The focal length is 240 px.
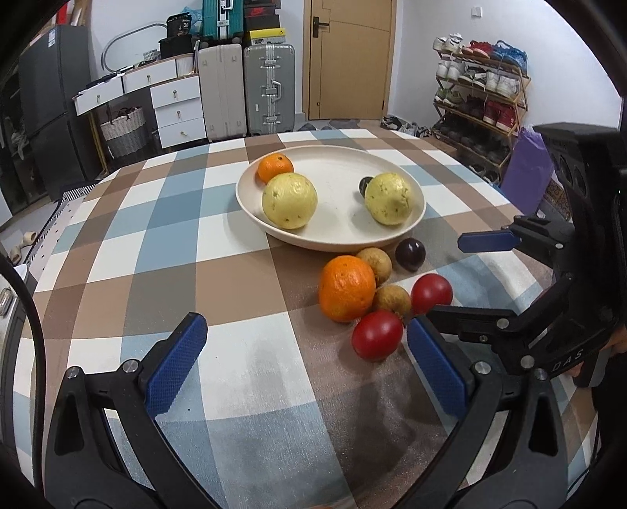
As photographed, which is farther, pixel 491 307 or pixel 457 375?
pixel 491 307

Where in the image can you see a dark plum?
(365, 184)

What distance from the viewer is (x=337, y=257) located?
0.15 metres

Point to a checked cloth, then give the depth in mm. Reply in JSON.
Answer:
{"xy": [220, 274], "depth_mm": 182}

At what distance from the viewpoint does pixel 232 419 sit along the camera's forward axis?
0.10m

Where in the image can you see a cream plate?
[337, 239]

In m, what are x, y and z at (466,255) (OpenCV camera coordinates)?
(0.159, 0.011, 0.202)

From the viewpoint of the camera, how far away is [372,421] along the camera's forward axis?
0.10m

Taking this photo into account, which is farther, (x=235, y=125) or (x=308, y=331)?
(x=235, y=125)

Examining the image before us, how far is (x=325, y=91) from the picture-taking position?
7.236ft

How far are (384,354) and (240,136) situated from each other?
1.91 m

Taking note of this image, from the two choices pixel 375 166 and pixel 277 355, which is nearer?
pixel 277 355

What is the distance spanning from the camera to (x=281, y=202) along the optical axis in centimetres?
18.7

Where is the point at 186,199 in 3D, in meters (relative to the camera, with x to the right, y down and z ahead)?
(-0.145, -0.055, 0.262)

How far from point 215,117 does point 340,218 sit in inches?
68.63

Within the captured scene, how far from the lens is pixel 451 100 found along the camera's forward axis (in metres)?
1.35

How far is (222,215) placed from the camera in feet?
0.78

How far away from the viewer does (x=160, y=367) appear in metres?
0.06

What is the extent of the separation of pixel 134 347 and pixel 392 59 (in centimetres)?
320.4

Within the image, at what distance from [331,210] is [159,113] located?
5.980ft
